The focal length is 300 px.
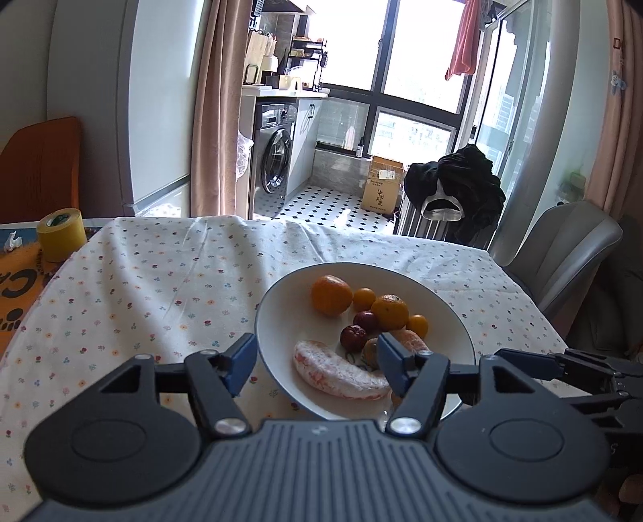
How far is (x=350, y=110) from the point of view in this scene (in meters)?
2.516

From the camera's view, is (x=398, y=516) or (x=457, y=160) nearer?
(x=398, y=516)

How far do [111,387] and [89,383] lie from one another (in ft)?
0.638

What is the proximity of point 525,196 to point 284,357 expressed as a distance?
4.207 feet

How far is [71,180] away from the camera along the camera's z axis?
2.086ft

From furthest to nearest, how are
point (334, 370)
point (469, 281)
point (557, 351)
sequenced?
point (469, 281) → point (557, 351) → point (334, 370)

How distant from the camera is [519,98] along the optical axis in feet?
3.550

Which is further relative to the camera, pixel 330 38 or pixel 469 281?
pixel 330 38

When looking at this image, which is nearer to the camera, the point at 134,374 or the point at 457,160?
the point at 134,374

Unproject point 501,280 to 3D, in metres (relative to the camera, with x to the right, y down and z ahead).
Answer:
(0.322, 0.022, 0.452)

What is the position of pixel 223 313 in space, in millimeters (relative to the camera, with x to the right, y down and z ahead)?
(-98, 47, 298)

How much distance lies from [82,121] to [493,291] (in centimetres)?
118.3

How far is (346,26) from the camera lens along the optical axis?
2.074m

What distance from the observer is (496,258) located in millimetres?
1235

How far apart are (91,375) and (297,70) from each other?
282.2 centimetres

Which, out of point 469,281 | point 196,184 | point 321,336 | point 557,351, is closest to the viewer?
point 321,336

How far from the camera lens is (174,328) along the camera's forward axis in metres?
0.261

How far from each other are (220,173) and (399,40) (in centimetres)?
212.6

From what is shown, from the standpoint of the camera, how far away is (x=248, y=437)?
5.6 cm

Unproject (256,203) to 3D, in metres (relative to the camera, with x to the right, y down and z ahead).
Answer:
(-0.373, -0.392, 1.778)

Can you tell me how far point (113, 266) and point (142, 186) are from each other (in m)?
0.647

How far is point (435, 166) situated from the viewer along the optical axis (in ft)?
3.953

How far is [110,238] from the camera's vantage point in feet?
1.166
